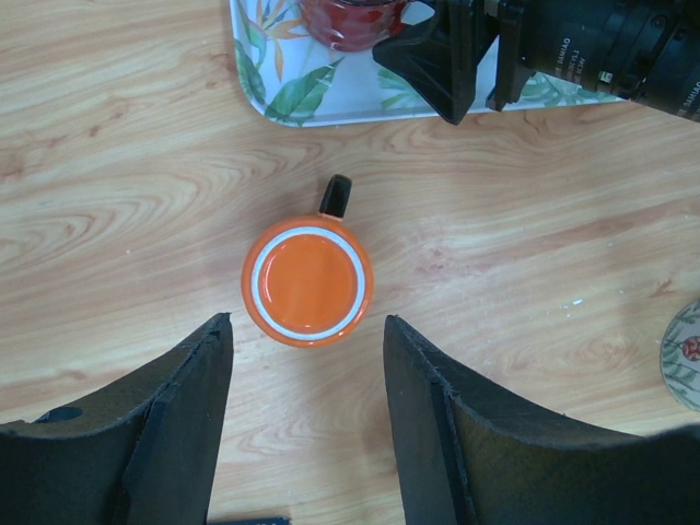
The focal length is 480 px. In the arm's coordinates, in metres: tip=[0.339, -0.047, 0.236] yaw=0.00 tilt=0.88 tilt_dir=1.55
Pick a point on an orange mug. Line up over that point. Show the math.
Orange mug: at (307, 281)
Spot straight below the gripper: (300, 292)
Offset right in the image ≈ 0.004 m
Offset up in the image ≈ 0.007 m
Image right, in the arm's axes = (cos(yaw), sin(yaw)) = (cos(0.00), sin(0.00)) = (1.000, 0.000)
Image up, in the arm's axes = (-sin(yaw), cos(yaw)) = (0.000, 1.000)
Move = offset right × image right + offset up × image up = 0.004 × (1.000, 0.000) + 0.007 × (0.000, 1.000) = (0.004, 0.007) m
New position = tip + move = (0.339, -0.047) + (0.004, 0.007) = (0.343, -0.040) m
Length of the move = √(0.004² + 0.007²) = 0.008 m
Already lined up (within 0.02 m)? 0.008 < 0.02, so yes
